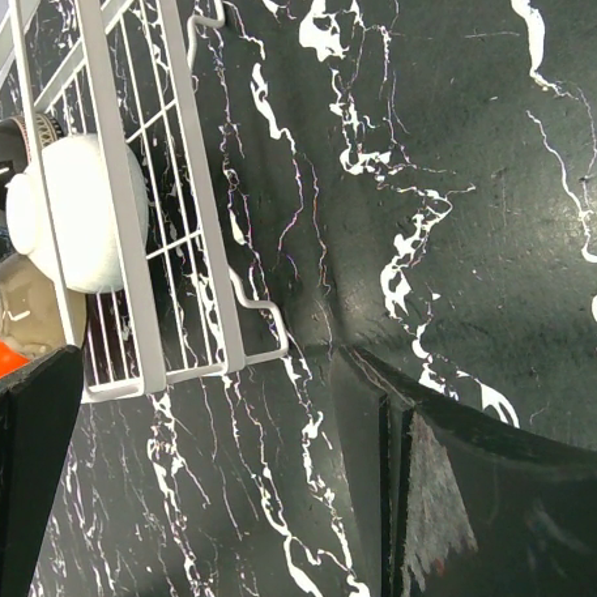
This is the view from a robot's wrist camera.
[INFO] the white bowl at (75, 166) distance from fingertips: 234 mm
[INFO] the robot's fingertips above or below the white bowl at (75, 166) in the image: below
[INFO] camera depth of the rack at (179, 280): 406 mm
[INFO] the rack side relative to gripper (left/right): left
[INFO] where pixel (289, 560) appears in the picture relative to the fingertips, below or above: below
